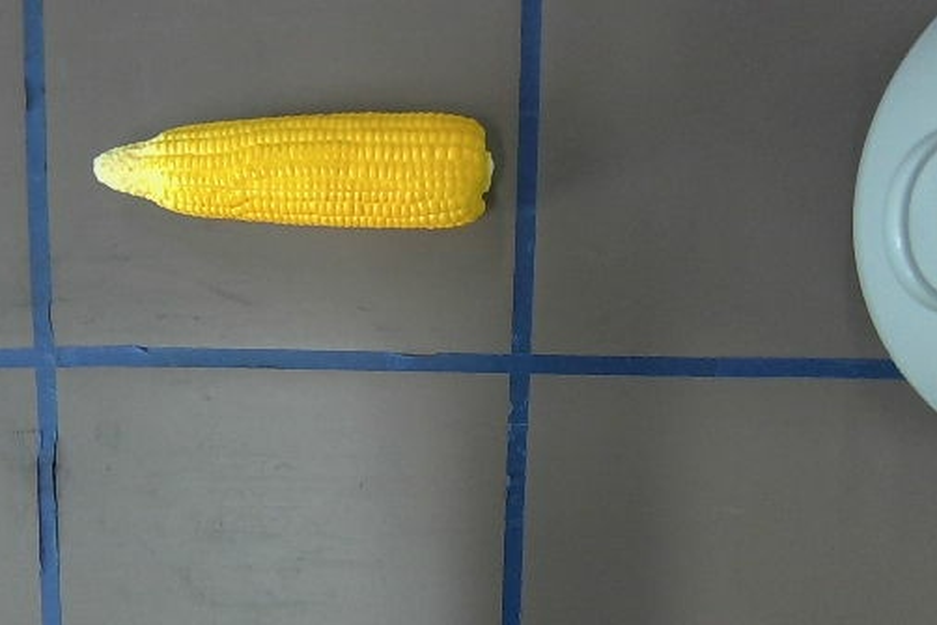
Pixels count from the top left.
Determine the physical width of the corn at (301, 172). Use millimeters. Approx. 47 millimeters.
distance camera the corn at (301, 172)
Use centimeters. Approx. 37.6 centimeters.
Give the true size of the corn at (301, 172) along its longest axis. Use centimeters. Approx. 18.3 centimeters.
